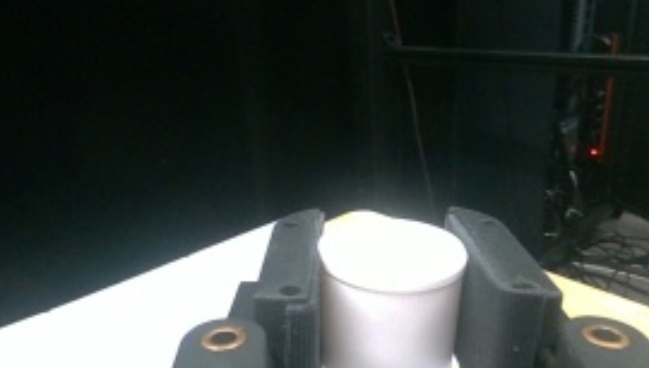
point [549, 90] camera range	142.6 centimeters
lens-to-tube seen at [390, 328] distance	7.8 centimeters
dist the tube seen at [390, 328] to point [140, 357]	32.1 centimeters
